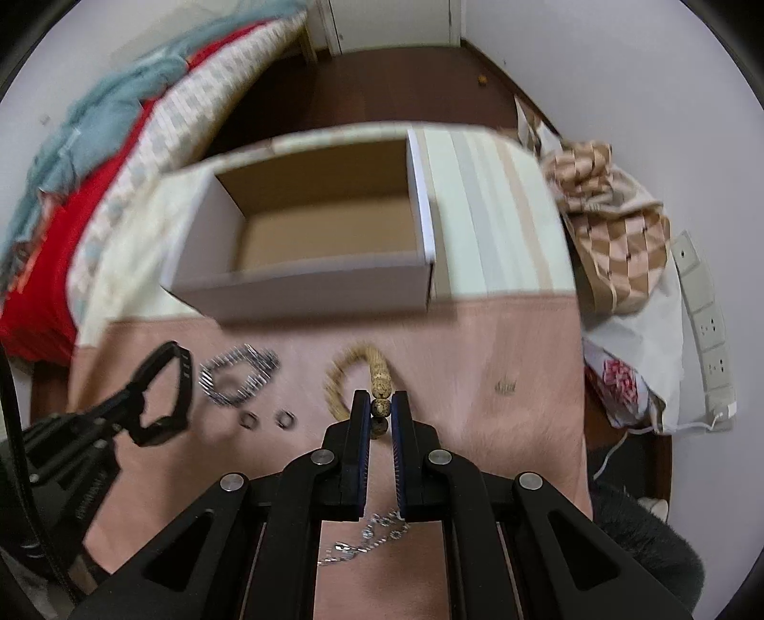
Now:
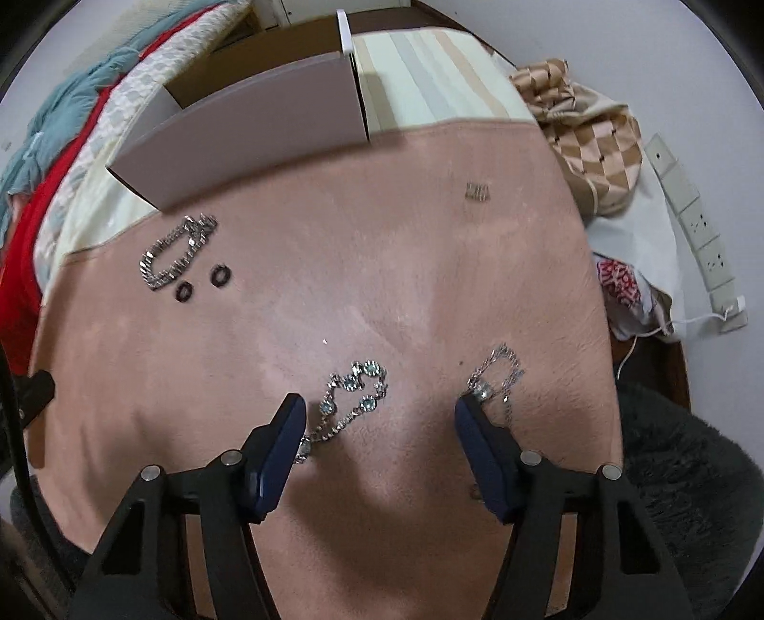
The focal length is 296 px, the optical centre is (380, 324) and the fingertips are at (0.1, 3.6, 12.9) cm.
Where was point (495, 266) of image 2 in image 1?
[503, 453]
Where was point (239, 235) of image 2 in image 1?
[302, 384]
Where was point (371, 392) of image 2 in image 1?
[399, 529]
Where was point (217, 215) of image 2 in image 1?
[279, 355]
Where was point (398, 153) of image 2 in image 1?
[447, 330]
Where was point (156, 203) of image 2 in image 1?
[213, 315]
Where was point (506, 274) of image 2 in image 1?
[510, 459]
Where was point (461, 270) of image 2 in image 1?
[477, 458]
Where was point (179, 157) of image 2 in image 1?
[244, 296]
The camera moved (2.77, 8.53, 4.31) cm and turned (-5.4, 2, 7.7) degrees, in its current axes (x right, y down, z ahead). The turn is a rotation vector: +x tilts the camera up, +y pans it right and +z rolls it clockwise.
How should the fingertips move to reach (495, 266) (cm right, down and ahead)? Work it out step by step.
In image 1: (503, 453)
Lens distortion: too large to triangulate
Estimated depth: about 13.6 cm
Right of the camera: about 5.7 cm
Down from the camera: about -2.9 cm
Offset = (right, down, depth) - fingertips = (5.7, -2.9, 13.6) - (0.1, 3.6, 12.9) = (5.6, -6.5, 0.7) cm
Between the fingers? no
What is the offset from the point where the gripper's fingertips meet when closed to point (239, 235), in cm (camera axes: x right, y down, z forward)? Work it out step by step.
In image 1: (302, 384)
Lens distortion: too large to triangulate
Estimated depth: about 15.7 cm
Right of the camera: about -8.5 cm
Down from the camera: about -5.3 cm
Offset = (right, down, depth) - fingertips = (-8.5, -5.3, 15.7) - (0.1, 3.6, 12.9) = (-8.6, -8.9, 2.8) cm
Between the fingers? no
